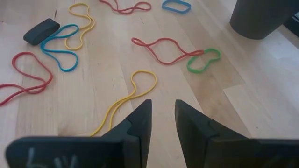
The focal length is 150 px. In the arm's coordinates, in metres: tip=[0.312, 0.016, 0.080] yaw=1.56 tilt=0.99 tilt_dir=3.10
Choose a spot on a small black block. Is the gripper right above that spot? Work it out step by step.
Small black block: pixel (41, 30)
Spot straight below the gripper: (153, 143)
Gap right in the image ≈ -0.189 m
Gap up in the image ≈ 0.170 m
Image right, in the arm's axes = (cos(yaw), sin(yaw)) = (cos(1.56), sin(1.56)) = (0.011, 1.000)
Image up, in the arm's axes = (-sin(yaw), cos(yaw)) = (-1.000, 0.011)
Move = gap right × image right + gap up × image up = -0.189 × (0.011, 1.000) + 0.170 × (-1.000, 0.011) = (-0.172, -0.187) m
Goal = tip + move = (0.312, 0.016) + (-0.172, -0.187) = (0.140, -0.171) m
Distance to move = √((-0.172)² + (-0.187)²) = 0.254 m
Lined up (within 0.02 m)? 0.254 ≥ 0.02, so no
